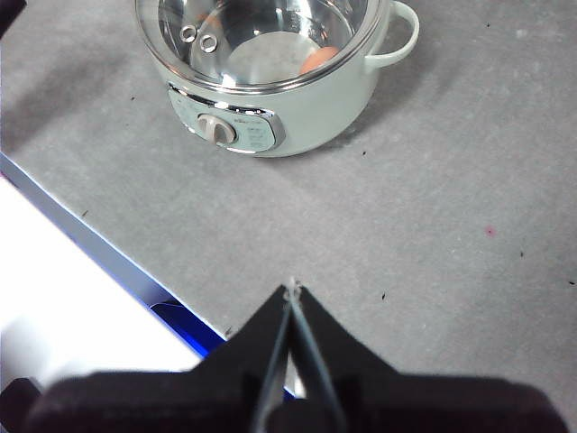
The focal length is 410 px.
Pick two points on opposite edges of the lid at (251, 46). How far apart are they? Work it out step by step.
Physical span ≈ 19.4 cm
Endpoints: (149, 46), (358, 46)
Span in pixels = 358 − 149 = 209 px
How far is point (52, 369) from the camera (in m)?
0.420
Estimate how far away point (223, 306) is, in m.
0.423
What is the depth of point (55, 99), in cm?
52.6
